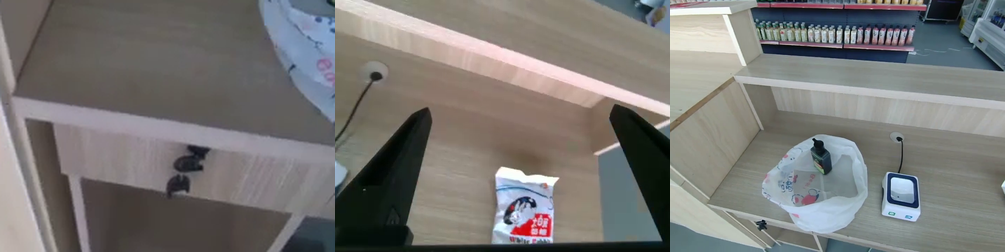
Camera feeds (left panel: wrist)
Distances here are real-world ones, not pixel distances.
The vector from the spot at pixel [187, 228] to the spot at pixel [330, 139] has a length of 60 centimetres.
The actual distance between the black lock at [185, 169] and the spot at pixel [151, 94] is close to 8 centimetres.
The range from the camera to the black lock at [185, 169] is 46 centimetres.
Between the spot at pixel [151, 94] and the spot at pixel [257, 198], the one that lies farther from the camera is the spot at pixel [257, 198].
